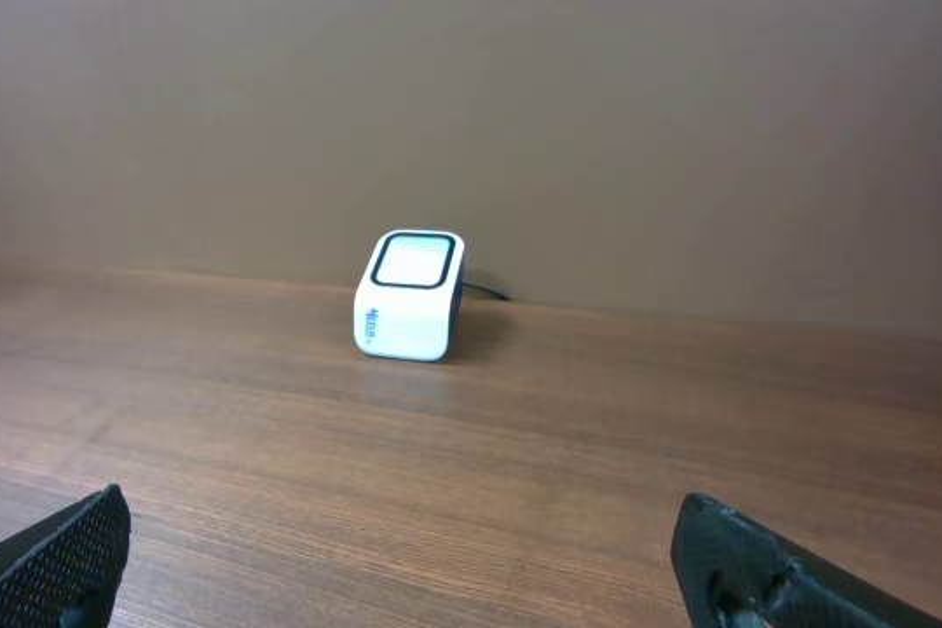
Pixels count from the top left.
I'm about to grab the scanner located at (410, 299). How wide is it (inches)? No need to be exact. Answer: 4 inches.
